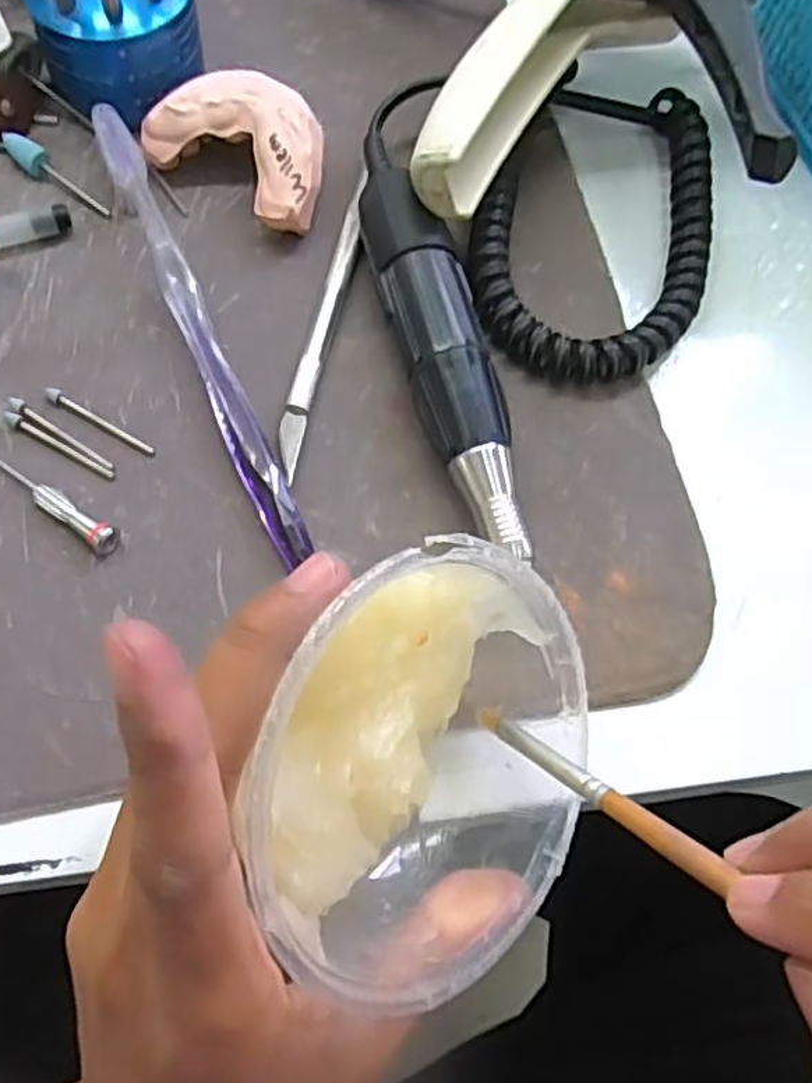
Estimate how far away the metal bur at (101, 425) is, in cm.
25.5
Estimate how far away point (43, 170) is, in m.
0.287
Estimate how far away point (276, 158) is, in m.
0.270
